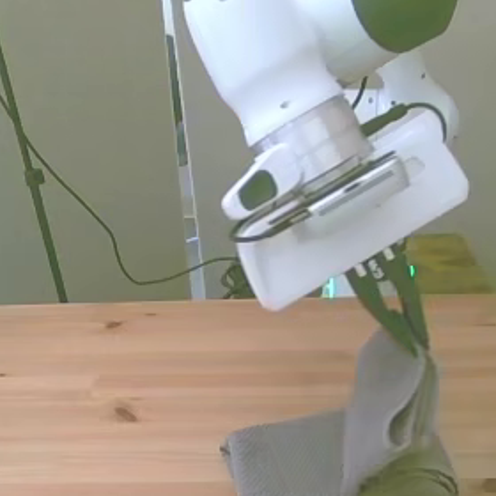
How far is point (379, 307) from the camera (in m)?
0.599
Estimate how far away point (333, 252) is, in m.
0.577
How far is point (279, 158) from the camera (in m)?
0.538
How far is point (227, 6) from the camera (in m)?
0.509
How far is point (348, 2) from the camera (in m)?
0.537
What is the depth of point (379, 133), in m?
0.576
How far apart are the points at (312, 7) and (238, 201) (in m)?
0.166
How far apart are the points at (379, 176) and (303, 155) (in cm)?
7.3
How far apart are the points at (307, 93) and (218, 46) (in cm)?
7.4
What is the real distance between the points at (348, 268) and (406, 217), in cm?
6.3
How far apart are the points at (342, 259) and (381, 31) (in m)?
0.177
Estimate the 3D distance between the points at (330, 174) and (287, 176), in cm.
3.6
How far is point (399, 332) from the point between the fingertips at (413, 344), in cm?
2.4
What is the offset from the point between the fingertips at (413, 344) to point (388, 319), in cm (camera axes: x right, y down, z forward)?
-2.5, -2.1, -1.9
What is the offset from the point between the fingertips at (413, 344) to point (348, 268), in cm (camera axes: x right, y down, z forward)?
-6.1, -6.3, -3.2
